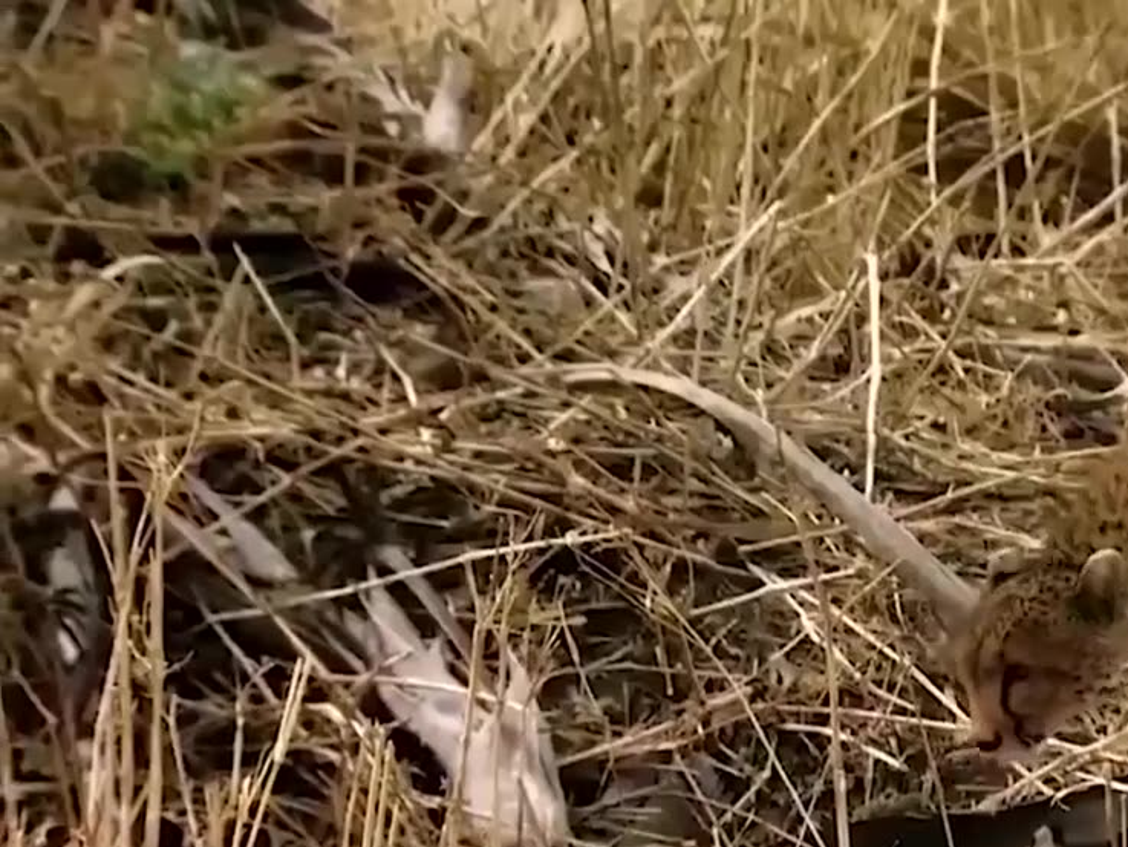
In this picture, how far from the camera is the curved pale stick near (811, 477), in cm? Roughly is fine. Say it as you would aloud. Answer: three hundred sixty-two centimetres
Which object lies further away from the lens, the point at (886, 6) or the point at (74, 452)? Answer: the point at (886, 6)
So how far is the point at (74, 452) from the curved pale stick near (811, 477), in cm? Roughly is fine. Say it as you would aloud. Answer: sixty-four centimetres
